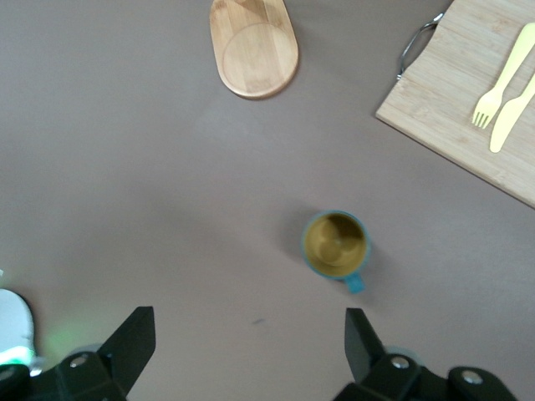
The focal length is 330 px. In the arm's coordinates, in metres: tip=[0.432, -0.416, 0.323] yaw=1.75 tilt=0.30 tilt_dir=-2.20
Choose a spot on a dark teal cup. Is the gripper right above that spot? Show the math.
Dark teal cup: at (337, 243)
Going straight down, the gripper lands at: (311, 272)
Error right in the picture ≈ 0.040 m
Error up in the picture ≈ 0.043 m
Picture right, in the arm's axes = (cos(yaw), sin(yaw)) = (cos(1.75), sin(1.75)) = (-0.178, 0.984)
Picture up, in the arm's axes = (-sin(yaw), cos(yaw)) = (-0.984, -0.178)
Move = error right × picture right + error up × picture up = 0.040 × (-0.178, 0.984) + 0.043 × (-0.984, -0.178) = (-0.049, 0.032) m
Target = tip + move = (0.432, -0.416) + (-0.049, 0.032) = (0.383, -0.384) m
Distance to move = √((-0.049)² + 0.032²) = 0.059 m
Lined up (within 0.02 m)? 0.059 ≥ 0.02, so no
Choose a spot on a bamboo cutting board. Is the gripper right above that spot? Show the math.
Bamboo cutting board: at (444, 92)
Going straight down, the gripper lands at: (311, 272)
Error right in the picture ≈ 0.199 m
Error up in the picture ≈ 0.251 m
Picture right, in the arm's axes = (cos(yaw), sin(yaw)) = (cos(1.75), sin(1.75)) = (-0.178, 0.984)
Picture up, in the arm's axes = (-sin(yaw), cos(yaw)) = (-0.984, -0.178)
Move = error right × picture right + error up × picture up = 0.199 × (-0.178, 0.984) + 0.251 × (-0.984, -0.178) = (-0.282, 0.151) m
Target = tip + move = (0.432, -0.416) + (-0.282, 0.151) = (0.150, -0.265) m
Distance to move = √((-0.282)² + 0.151²) = 0.320 m
Lined up (within 0.02 m)? 0.320 ≥ 0.02, so no
